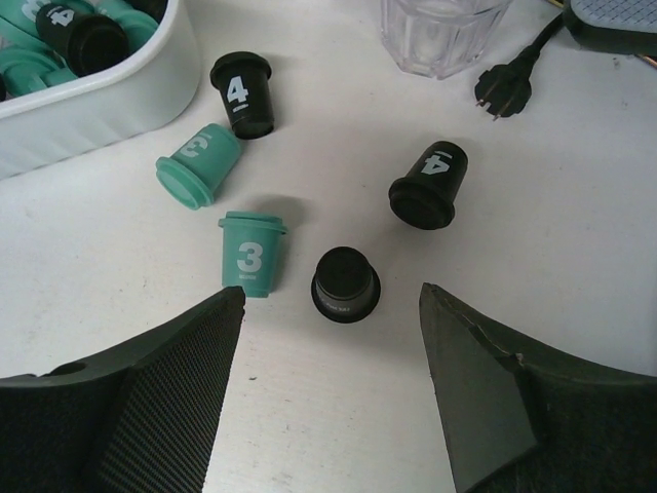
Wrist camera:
Query: Along the tool's pointing axis, how far past the tip is the shallow white plastic tub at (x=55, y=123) (cm)? Digits only.
Result: 10.3
Query: Sideways adjustment for the shallow white plastic tub (cm)?
Result: left by 13.9
